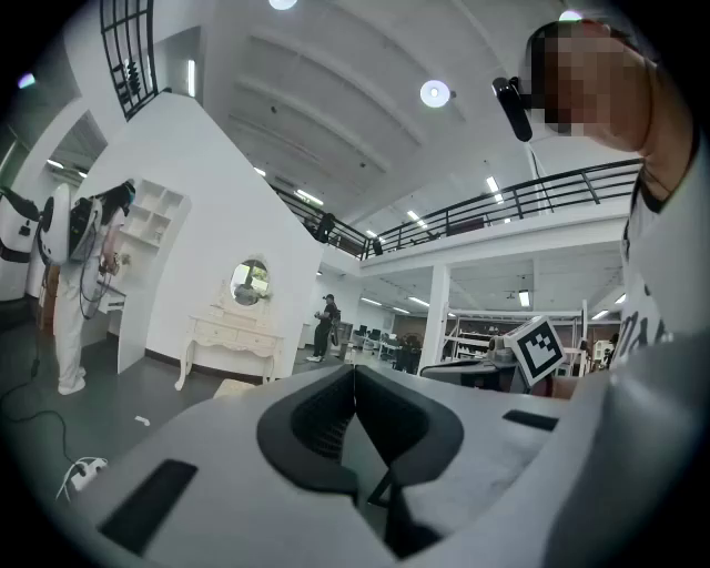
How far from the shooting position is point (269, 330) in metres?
1.894

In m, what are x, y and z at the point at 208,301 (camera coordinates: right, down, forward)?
(-1.662, 0.191, 1.591)

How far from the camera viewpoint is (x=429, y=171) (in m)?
4.146

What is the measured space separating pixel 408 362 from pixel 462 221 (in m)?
3.042

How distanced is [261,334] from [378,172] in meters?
5.886

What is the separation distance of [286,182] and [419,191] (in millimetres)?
5036

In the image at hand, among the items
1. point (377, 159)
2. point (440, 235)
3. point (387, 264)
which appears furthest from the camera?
point (377, 159)

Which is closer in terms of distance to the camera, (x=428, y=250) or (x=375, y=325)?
(x=428, y=250)

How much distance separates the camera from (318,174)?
5.538 metres

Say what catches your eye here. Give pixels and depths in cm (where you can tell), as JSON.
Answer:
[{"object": "stool", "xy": [235, 388]}, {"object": "dressing table", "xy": [231, 338], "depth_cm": 140.0}]

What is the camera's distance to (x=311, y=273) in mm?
2390

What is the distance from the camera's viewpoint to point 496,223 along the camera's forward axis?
102.73 inches

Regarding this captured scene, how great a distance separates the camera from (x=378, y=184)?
17.717ft

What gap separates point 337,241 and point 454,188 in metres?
4.305

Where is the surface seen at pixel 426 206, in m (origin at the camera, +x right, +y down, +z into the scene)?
(2.779, -2.918, 5.674)

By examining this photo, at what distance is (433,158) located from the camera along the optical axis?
3.973 m

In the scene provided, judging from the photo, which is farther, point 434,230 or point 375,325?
point 375,325

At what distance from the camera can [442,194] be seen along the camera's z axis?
16.478ft
